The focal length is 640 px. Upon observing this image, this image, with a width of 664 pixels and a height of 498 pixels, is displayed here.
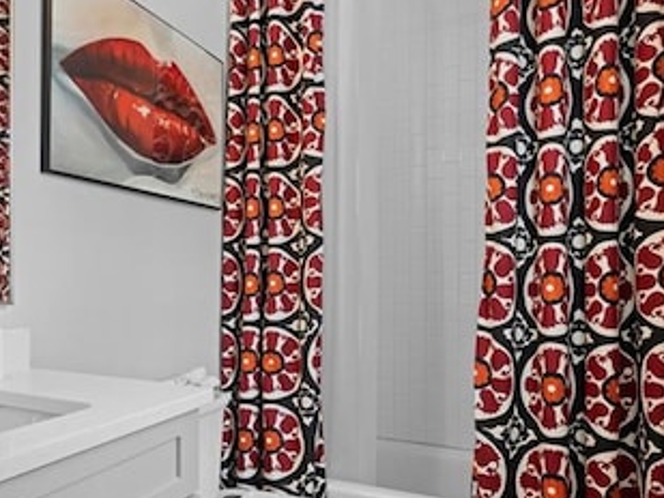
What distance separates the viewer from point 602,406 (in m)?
1.90

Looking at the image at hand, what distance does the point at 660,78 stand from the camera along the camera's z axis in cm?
186

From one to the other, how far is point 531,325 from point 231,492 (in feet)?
3.50

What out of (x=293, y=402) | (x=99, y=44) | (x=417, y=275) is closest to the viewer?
(x=99, y=44)

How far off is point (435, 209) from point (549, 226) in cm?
105

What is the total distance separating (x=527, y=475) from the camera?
77.1 inches

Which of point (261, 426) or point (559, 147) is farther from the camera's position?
point (261, 426)

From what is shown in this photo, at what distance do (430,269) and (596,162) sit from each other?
116cm

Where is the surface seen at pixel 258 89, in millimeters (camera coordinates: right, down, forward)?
(-287, -600, 2413)

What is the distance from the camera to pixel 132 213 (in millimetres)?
1911

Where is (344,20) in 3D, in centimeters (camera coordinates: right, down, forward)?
(3, -83, 239)

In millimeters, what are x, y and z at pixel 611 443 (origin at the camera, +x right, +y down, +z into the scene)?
(767, 550, 1893)

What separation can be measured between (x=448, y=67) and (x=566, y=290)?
1406 mm

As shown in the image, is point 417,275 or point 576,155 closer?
point 576,155

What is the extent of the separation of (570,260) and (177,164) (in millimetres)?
1252

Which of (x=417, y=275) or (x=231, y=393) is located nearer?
(x=231, y=393)

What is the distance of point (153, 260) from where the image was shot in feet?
6.62

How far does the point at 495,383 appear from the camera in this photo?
80.1 inches

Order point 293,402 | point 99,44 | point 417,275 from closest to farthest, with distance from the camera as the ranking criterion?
point 99,44 → point 293,402 → point 417,275

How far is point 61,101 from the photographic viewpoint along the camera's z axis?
1604 millimetres

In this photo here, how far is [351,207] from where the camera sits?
237 cm

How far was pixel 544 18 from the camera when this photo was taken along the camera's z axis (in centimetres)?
202

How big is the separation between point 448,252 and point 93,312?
1.73 metres
